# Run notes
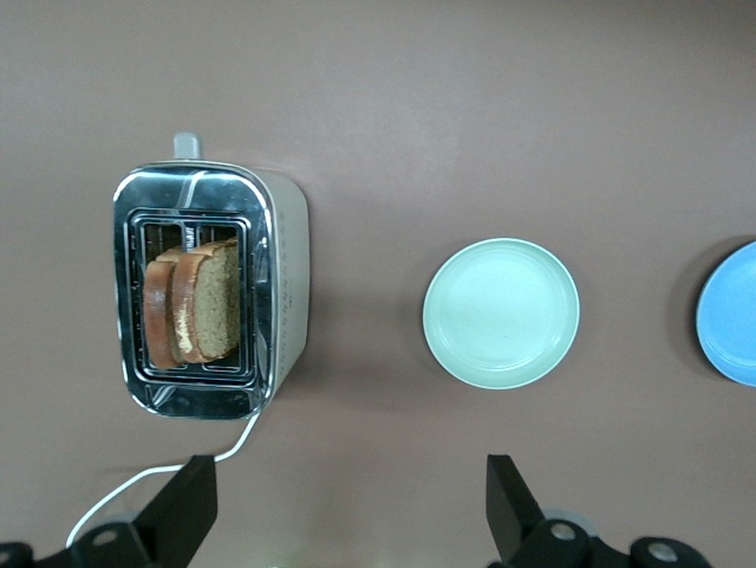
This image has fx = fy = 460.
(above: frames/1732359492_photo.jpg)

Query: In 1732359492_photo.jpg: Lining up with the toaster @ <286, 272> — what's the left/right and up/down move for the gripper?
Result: 8.6 cm to the left, 5.2 cm up
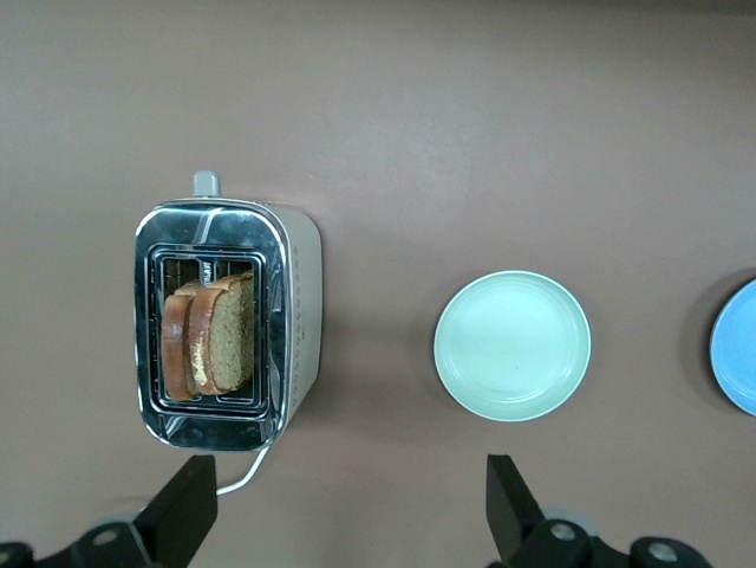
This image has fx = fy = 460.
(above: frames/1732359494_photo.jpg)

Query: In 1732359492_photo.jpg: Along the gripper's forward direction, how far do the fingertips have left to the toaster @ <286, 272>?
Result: 30.3 cm
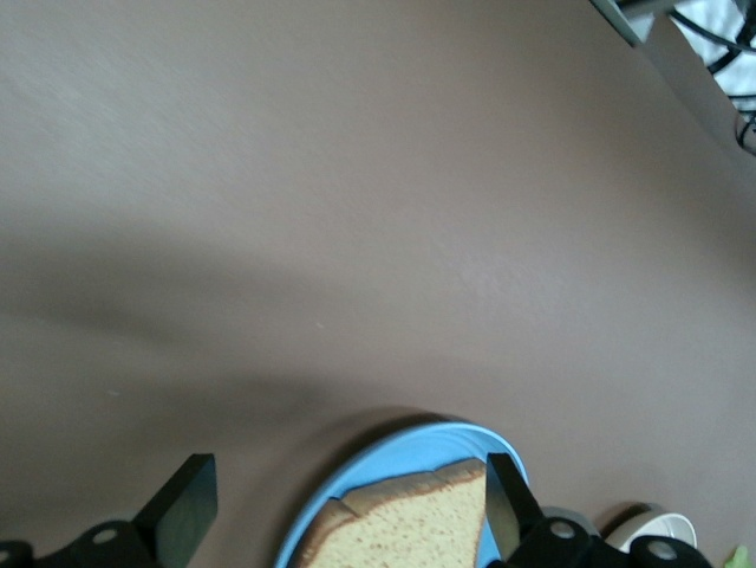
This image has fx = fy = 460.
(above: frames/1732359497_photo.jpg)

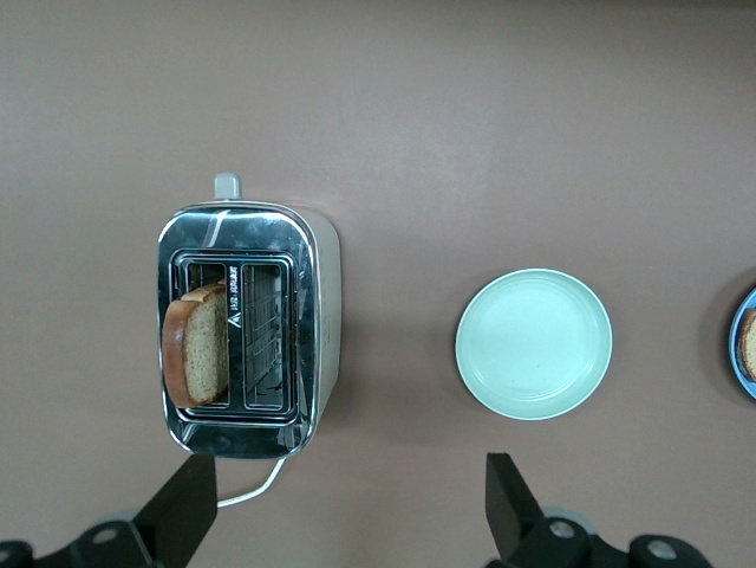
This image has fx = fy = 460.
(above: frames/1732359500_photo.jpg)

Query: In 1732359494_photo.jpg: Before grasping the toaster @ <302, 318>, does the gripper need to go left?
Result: yes
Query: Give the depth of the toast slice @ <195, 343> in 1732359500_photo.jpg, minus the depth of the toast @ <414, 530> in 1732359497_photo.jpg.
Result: 11.0 cm
